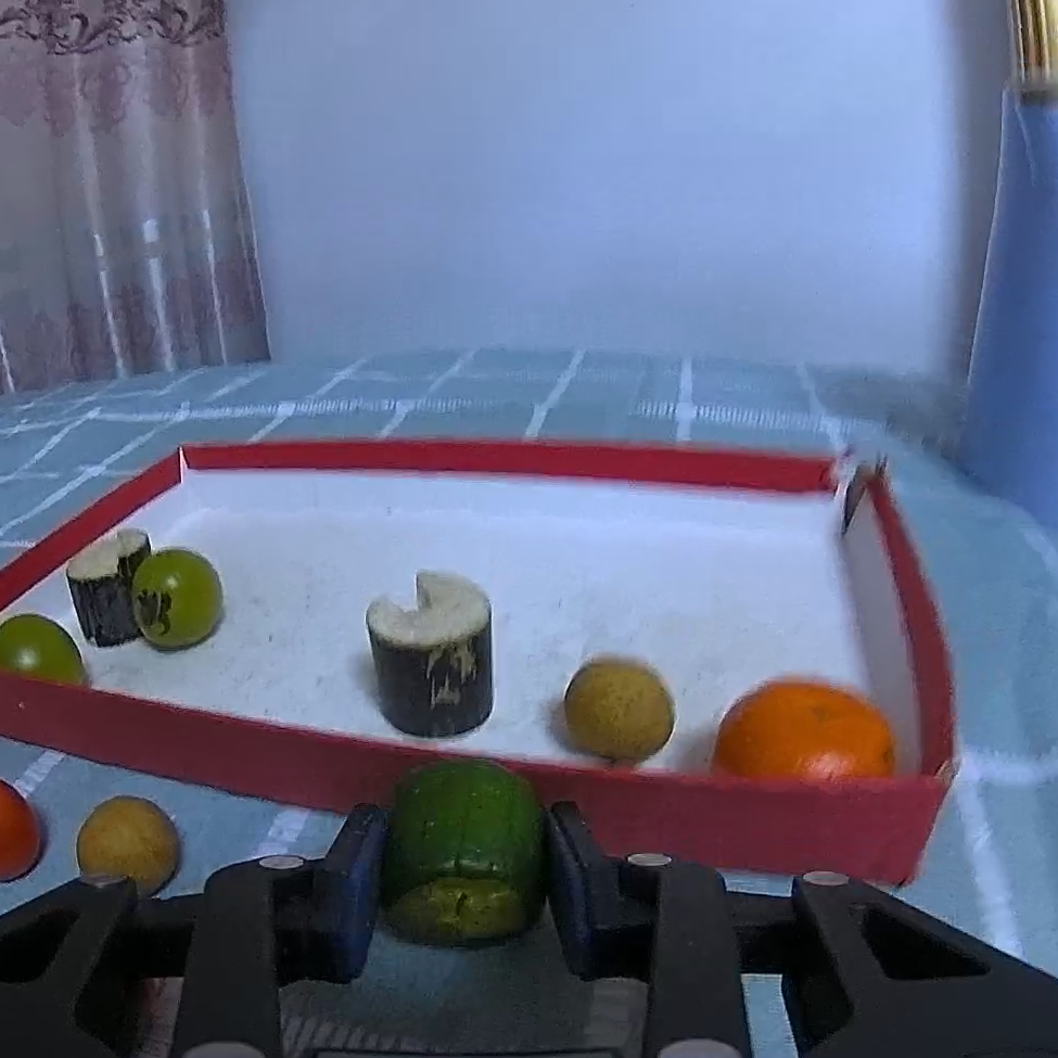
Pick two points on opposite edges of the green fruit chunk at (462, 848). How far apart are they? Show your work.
Real size ≈ 3.1 cm
Edges: (460, 946), (465, 761)
Apparent size = √((465 - 460)² + (946 - 761)²) = 185 px
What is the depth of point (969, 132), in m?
0.689
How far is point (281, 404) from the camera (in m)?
0.568
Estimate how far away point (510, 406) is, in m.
0.505
